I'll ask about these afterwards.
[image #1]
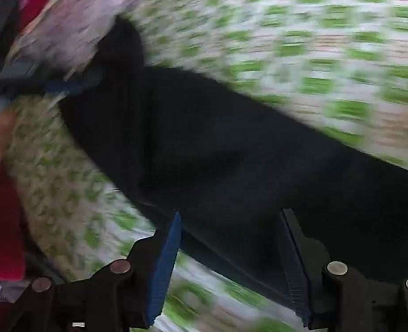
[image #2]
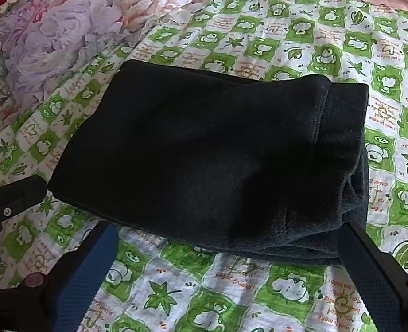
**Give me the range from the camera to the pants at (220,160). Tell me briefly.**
177 mm from the camera.

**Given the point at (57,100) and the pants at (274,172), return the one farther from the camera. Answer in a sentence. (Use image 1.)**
It would be the point at (57,100).

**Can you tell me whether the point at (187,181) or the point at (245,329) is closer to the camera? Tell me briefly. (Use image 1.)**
the point at (245,329)

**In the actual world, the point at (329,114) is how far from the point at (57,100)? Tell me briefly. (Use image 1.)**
About 513 mm apart.

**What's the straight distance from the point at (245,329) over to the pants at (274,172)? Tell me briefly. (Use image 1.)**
approx 114 mm

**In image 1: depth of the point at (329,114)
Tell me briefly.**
Close to 192 mm.

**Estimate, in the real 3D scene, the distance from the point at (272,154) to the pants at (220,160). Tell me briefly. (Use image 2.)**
Approximately 34 mm.

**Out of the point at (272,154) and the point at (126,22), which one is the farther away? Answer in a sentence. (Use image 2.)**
I think the point at (126,22).

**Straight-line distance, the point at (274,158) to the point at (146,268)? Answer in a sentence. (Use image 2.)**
They're about 127 mm apart.

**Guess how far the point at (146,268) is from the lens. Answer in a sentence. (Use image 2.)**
Its depth is about 198 mm.

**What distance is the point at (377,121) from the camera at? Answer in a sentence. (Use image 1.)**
The camera is 167 mm from the point at (377,121).

